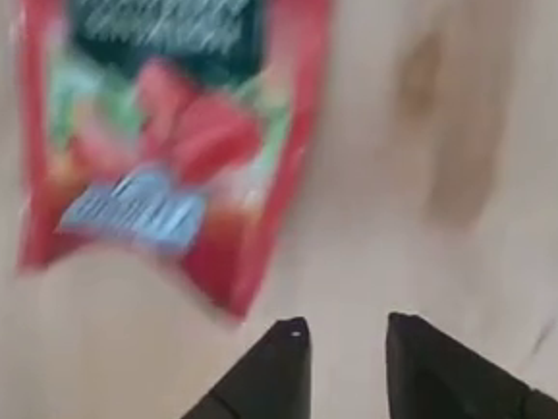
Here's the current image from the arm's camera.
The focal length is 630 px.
Question: Could you check which is nearer to the camera, the red tea sachet near (167,99) or the spot at pixel (414,418)?
Answer: spot at pixel (414,418)

Question: How far from the camera would you say the spot at pixel (82,188) is? I need it in cm. Number only.
Answer: 14.4

Question: Tell me the distance from the viewpoint to the spot at pixel (39,418). I need it in cm. Number only.
Answer: 18.3

Question: does the spot at pixel (323,130) exceed 8 centimeters in distance from the camera
Answer: Yes.

